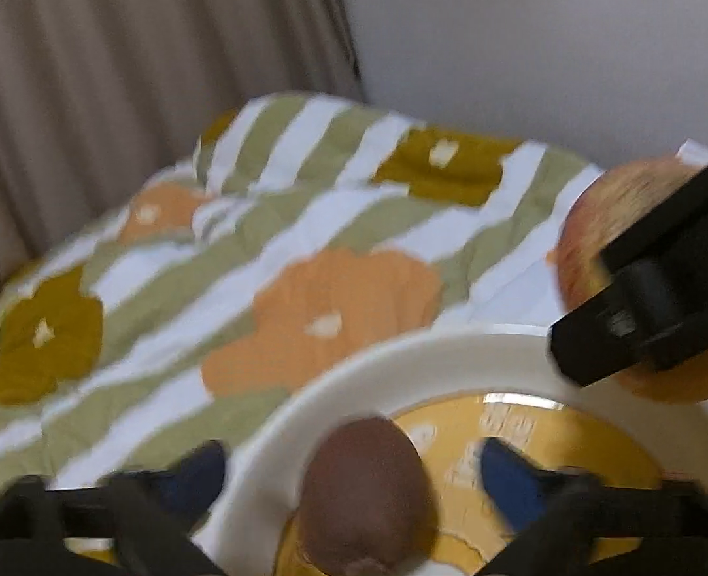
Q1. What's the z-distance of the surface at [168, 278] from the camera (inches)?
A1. 25in

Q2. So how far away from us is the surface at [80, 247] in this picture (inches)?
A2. 35in

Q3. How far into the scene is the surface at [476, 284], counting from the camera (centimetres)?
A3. 54cm

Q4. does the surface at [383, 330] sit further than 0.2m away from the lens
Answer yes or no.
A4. yes

